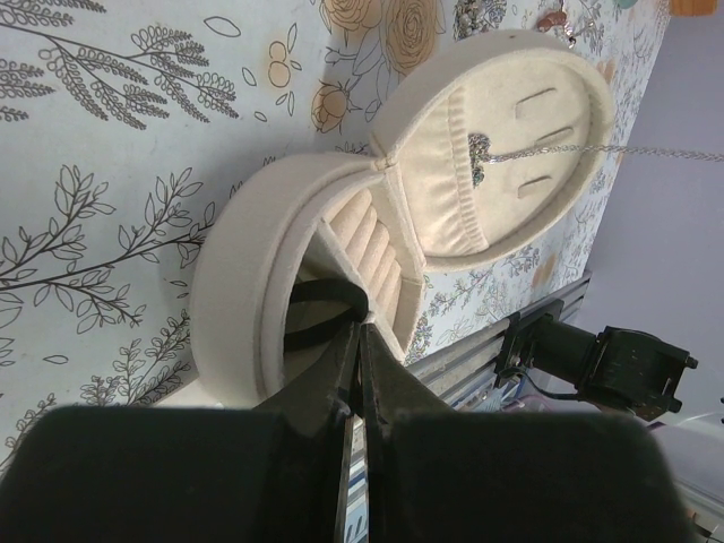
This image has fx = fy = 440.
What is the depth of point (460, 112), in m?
0.15
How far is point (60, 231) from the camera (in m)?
0.11
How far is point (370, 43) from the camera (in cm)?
16.7
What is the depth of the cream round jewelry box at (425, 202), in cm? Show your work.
Real size ~ 17.0 cm
Opposite edges: (193, 355), (606, 84)
Apparent size = sqrt((606 - 193)**2 + (355 - 84)**2) = 494 px
Distance = focal length * real size / apparent size = 440 * 17.0 / 494 = 15.1 cm
